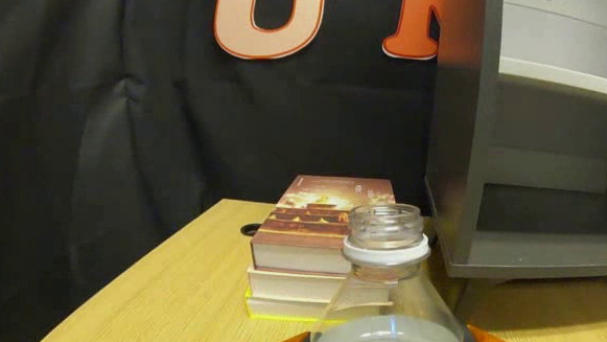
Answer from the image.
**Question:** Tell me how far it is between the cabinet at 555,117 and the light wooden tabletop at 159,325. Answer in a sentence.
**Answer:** The estimated distance from the light wooden tabletop at 159,325 to the cabinet at 555,117 is 709mm.

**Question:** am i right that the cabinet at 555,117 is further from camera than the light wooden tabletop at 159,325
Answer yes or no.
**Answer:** Yes.

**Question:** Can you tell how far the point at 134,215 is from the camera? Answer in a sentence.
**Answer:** From where the picture was taken, the point at 134,215 is about 837mm away.

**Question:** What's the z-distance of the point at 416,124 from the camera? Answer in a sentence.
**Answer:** The point at 416,124 is at a depth of 684mm.

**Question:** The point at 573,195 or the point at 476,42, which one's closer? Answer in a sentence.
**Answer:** Comparing how far the point at 476,42 and the point at 573,195 are from the camera, the nearer is the point at 476,42.

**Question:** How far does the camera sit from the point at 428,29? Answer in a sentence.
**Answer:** The camera's distance to the point at 428,29 comes out to 619mm.

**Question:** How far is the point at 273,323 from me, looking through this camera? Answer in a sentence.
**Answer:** Seen from the camera, the point at 273,323 lies at a depth of 390mm.

